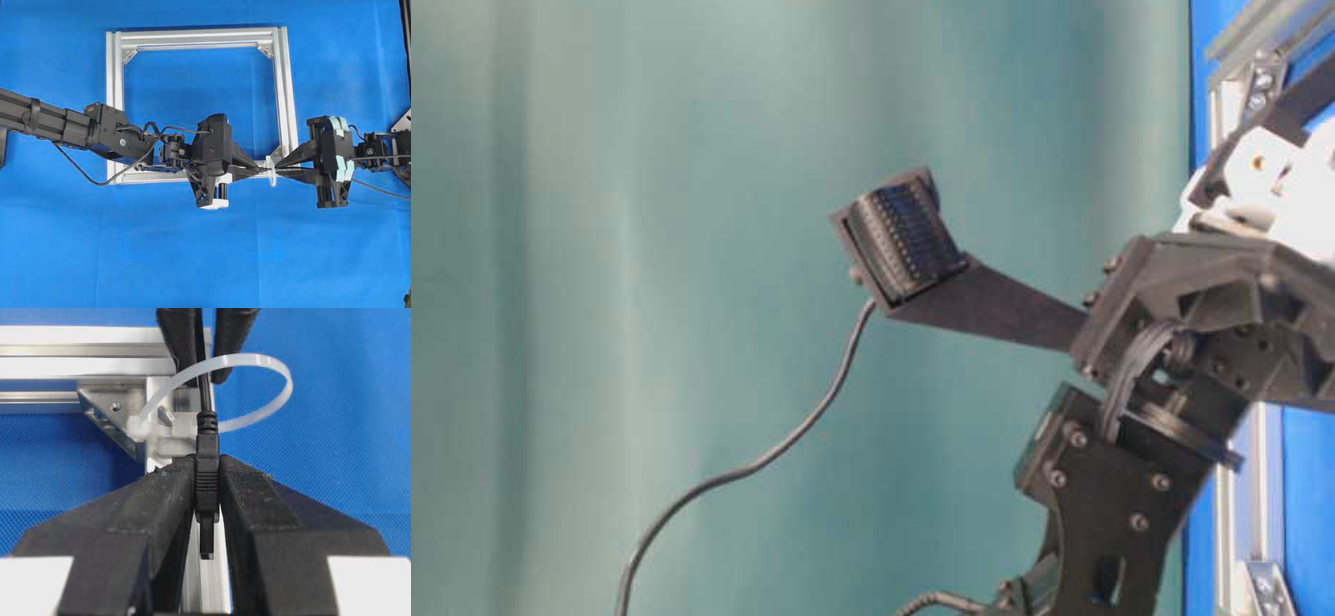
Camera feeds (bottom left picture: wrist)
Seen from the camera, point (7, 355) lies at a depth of 21.2 centimetres.
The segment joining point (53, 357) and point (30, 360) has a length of 1.0 centimetres.
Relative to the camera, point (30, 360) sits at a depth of 21.0 centimetres.
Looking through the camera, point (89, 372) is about 20.9 centimetres away.
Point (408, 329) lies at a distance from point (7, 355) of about 21.6 centimetres.
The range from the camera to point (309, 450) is 23.2 centimetres.
